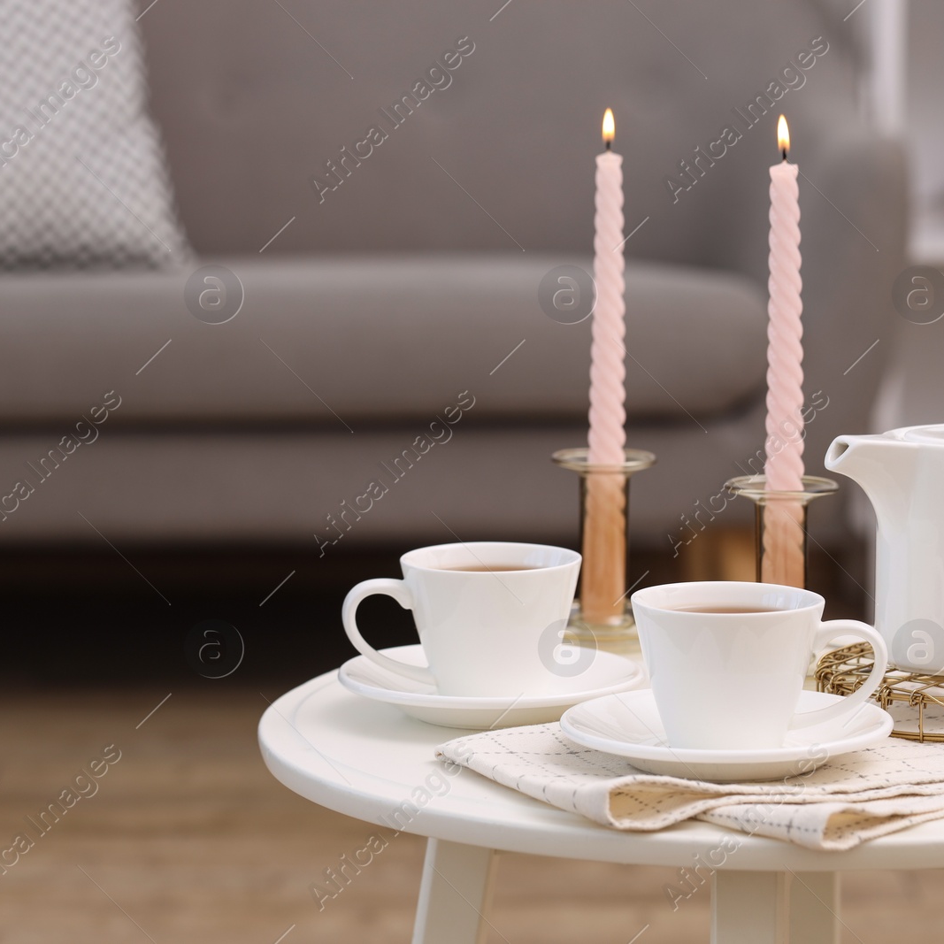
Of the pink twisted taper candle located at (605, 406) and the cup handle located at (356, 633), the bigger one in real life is the pink twisted taper candle.
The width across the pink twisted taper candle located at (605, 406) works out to 21 mm.
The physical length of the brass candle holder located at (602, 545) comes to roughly 97 mm.
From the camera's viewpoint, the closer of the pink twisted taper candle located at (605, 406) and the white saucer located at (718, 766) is the white saucer.
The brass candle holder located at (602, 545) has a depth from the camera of 1173 mm.
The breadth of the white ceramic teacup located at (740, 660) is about 70 mm.
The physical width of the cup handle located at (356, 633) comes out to 34 mm.
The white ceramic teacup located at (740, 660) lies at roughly 921 mm from the camera.
